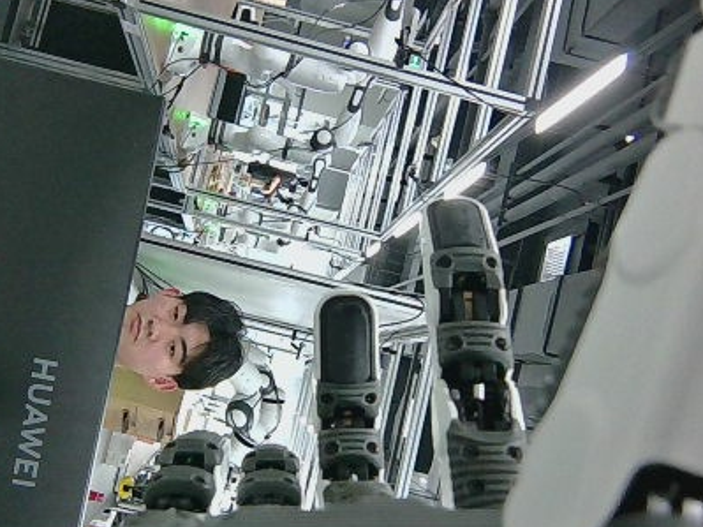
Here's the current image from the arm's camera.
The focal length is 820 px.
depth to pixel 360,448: 0.217 m
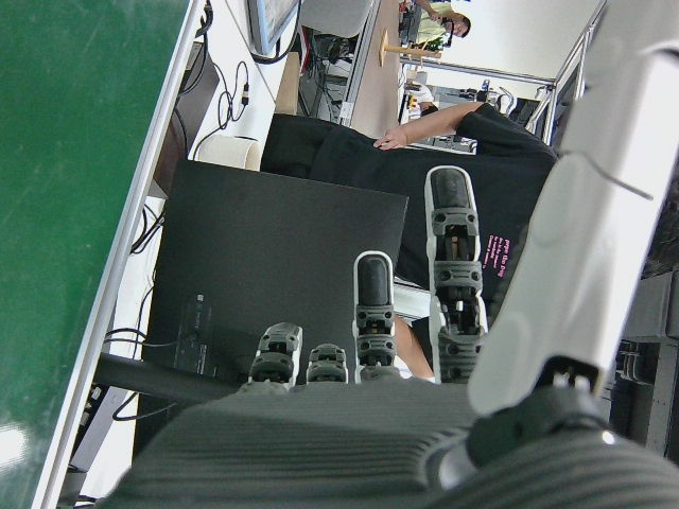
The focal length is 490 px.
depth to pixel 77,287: 0.239 m
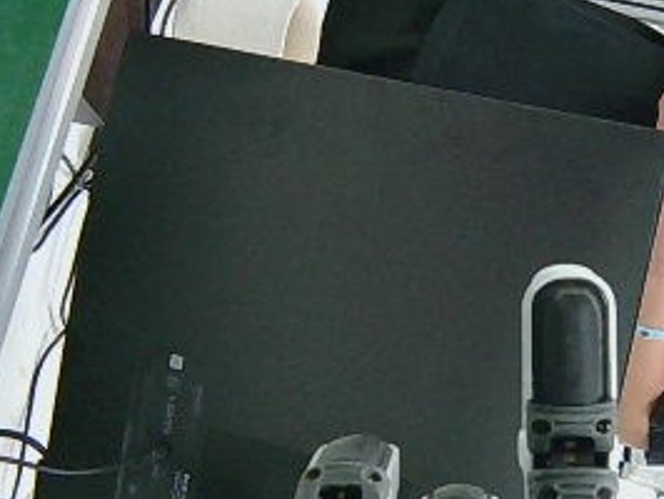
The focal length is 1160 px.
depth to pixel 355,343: 0.631 m
